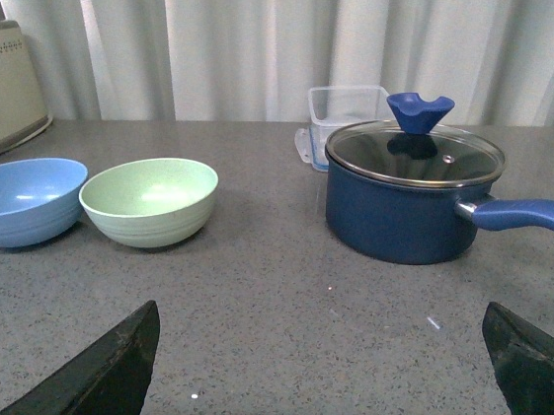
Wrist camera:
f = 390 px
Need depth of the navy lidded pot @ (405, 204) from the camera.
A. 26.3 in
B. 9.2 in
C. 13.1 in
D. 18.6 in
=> C. 13.1 in
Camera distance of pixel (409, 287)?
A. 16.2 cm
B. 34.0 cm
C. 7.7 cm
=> B. 34.0 cm
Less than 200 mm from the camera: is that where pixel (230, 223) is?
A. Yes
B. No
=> B. No
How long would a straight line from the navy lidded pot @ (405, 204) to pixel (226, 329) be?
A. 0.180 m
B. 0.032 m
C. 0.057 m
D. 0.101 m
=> A. 0.180 m
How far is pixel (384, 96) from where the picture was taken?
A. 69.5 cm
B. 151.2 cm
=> A. 69.5 cm
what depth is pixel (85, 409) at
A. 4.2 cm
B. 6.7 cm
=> B. 6.7 cm
